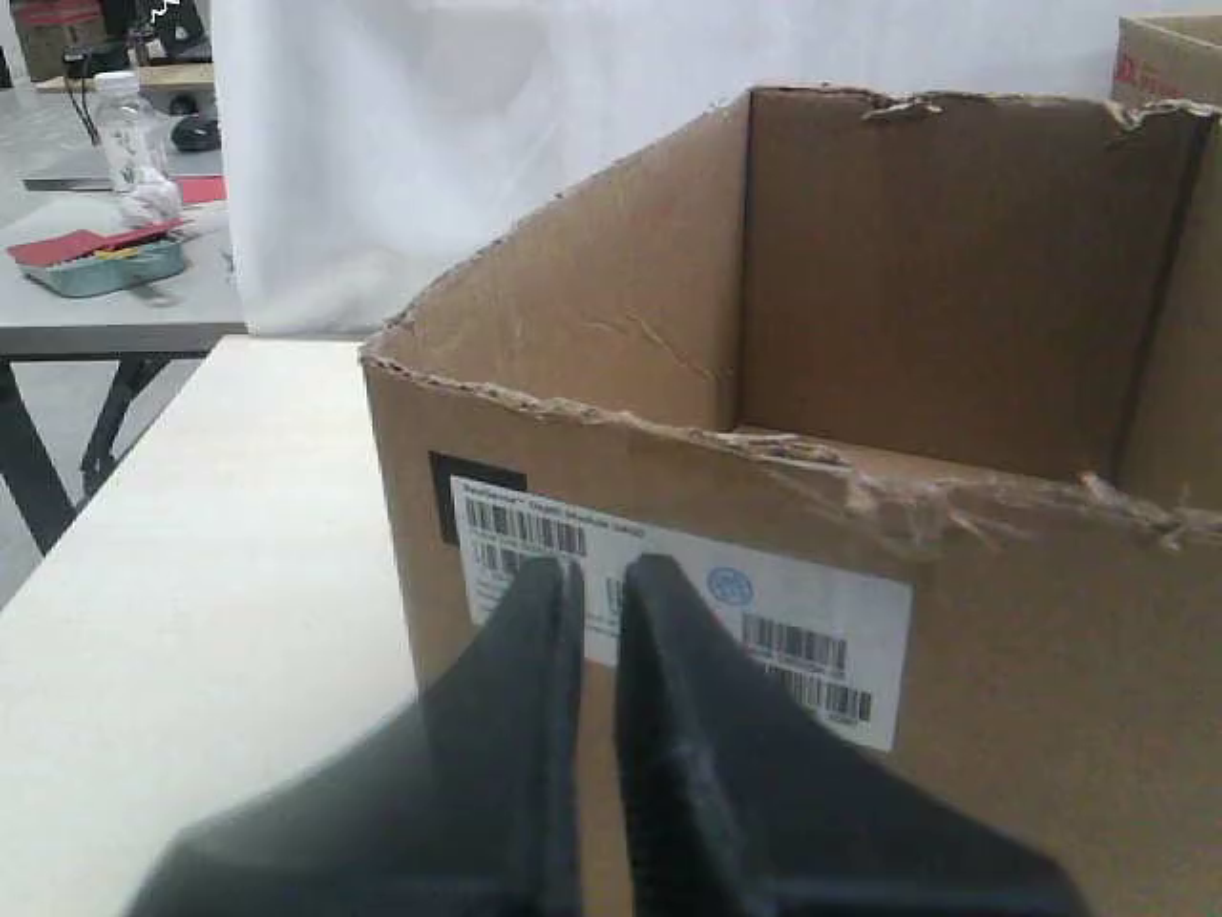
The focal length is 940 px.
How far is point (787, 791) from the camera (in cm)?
6.5
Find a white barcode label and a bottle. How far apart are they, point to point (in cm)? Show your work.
White barcode label: pixel (825, 629), depth ≈ 18.1 cm
Bottle: pixel (128, 125), depth ≈ 100.0 cm
Gap in the image plane ≈ 64.7 cm
Depth gap = 100.0 − 18.1 = 81.9 cm
Distance = √(gap in the image plane² + depth gap²) = √(64.7² + 81.9²) = 104.4 cm
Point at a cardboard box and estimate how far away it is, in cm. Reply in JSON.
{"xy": [825, 348], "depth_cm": 48.8}
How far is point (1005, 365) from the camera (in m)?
0.459
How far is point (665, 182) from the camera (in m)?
0.373
